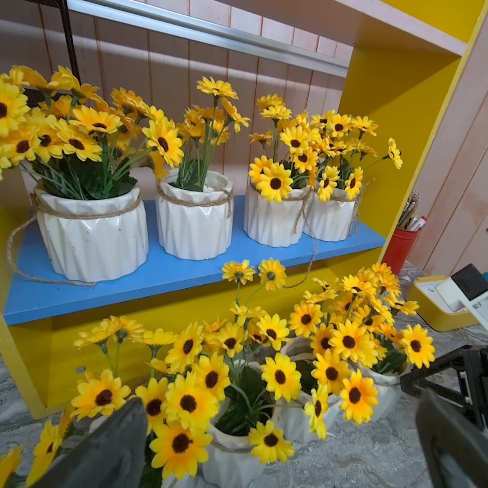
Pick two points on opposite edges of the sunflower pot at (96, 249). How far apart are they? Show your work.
Real span ≈ 7.6 cm
Opposite edges: (91, 200), (93, 281)
Span in the image = √((93 - 91)² + (281 - 200)²) = 81 px
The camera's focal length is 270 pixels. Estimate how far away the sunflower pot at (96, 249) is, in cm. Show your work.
Distance from the camera = focal length × real span / span in the image = 270 × 7.6 / 81 = 25.3 cm
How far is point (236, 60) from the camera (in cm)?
54.2
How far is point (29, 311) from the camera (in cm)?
23.2
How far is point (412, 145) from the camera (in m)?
0.41
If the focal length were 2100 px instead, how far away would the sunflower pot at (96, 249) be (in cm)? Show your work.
Distance from the camera = focal length × real span / span in the image = 2100 × 7.6 / 81 = 197.0 cm
